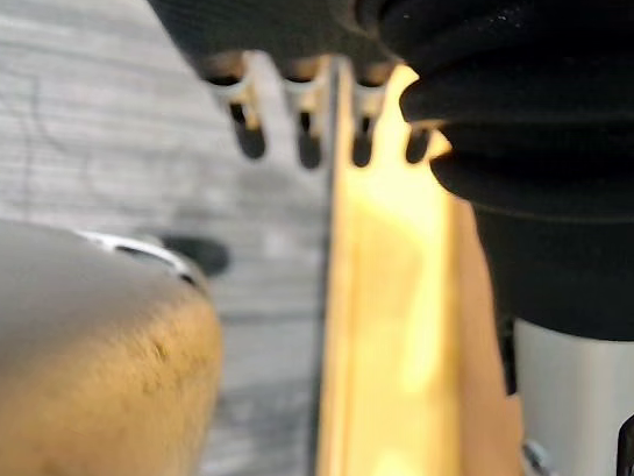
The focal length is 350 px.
Is the surface at (70, 367) farther from the camera than the surface at (149, 222)?
1. Yes
2. No
2. No
how far away is the surface at (564, 427) from the camera in this shot
1. 147mm
2. 91mm
2. 91mm
What's the depth to the surface at (398, 290)?
1. 173mm
2. 279mm
3. 450mm
3. 450mm
please estimate depth for the surface at (21, 109)
1. 293mm
2. 471mm
2. 471mm
Are the camera and the surface at (365, 212) separated by more than 900mm?
1. Yes
2. No
2. No
From the camera, how far is the surface at (456, 432)?
1. 467mm
2. 945mm
1. 467mm
What's the spatial distance between the surface at (564, 427) and the surface at (365, 212)?
1. 357mm
2. 225mm
1. 357mm
